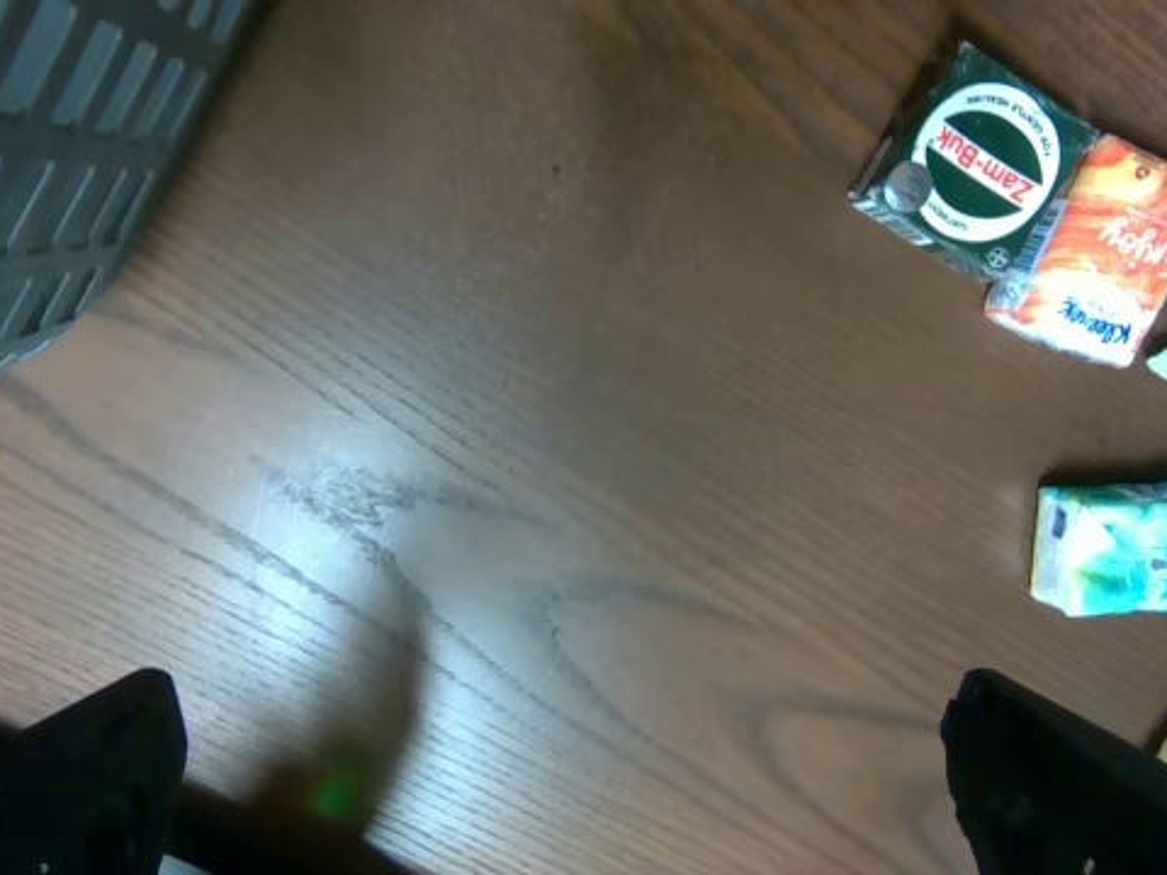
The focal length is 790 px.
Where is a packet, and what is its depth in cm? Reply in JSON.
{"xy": [1139, 545], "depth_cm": 31.9}
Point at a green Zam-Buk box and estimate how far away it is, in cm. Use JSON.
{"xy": [981, 149], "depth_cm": 28.7}
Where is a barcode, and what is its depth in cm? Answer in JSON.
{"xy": [869, 205], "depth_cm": 30.3}
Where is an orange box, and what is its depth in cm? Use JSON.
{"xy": [1078, 295], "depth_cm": 29.5}
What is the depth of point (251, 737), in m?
0.358
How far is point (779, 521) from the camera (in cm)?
34.2
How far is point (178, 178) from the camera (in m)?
0.302
